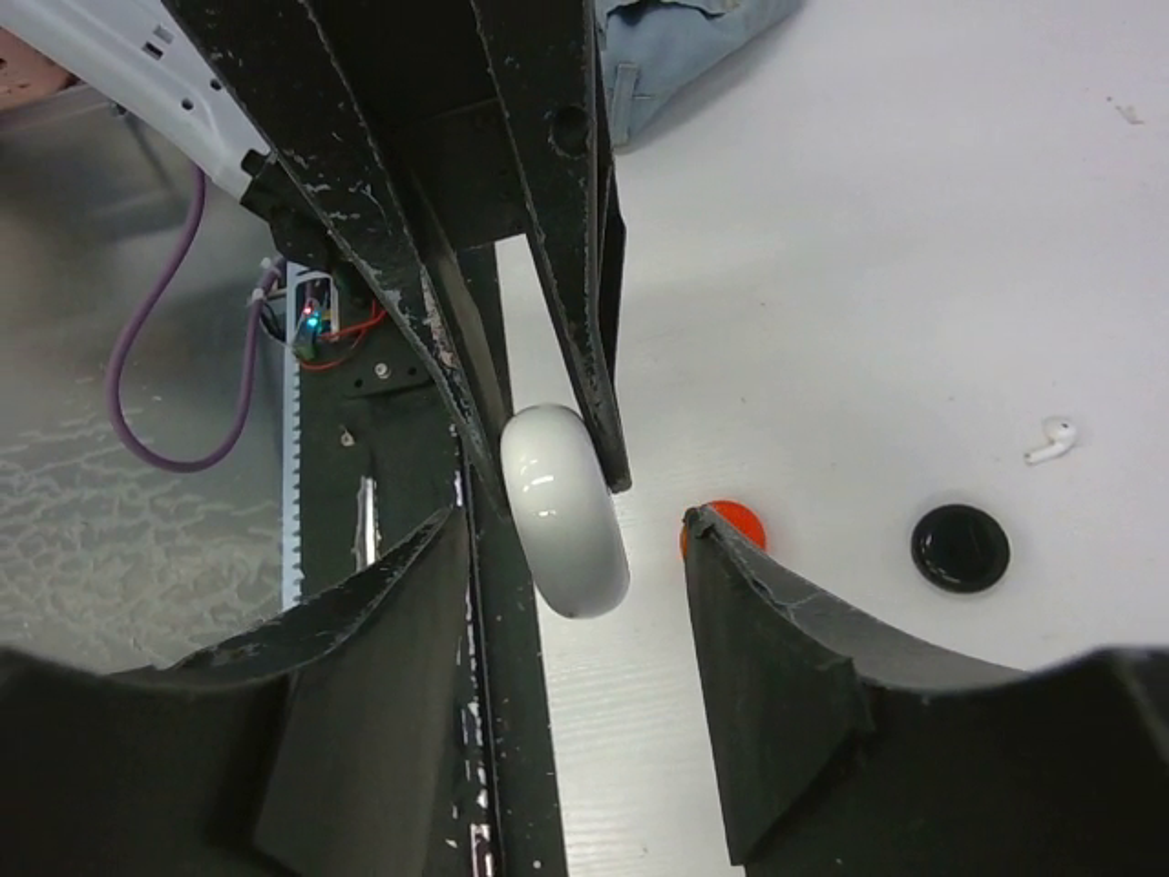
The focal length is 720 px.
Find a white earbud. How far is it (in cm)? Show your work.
Position in the image: (1056, 428)
Endpoints: (1043, 461), (1066, 419)
Size in pixels = √((1066 − 1043)² + (461 − 419)²) = 48 px
Actual size ≈ 2.8 cm
Distance from the camera = focal length × actual size / size in pixels = 720 × 2.8 / 48 = 42.0 cm
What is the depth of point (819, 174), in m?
0.488
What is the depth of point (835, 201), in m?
0.479
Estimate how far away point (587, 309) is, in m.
0.147
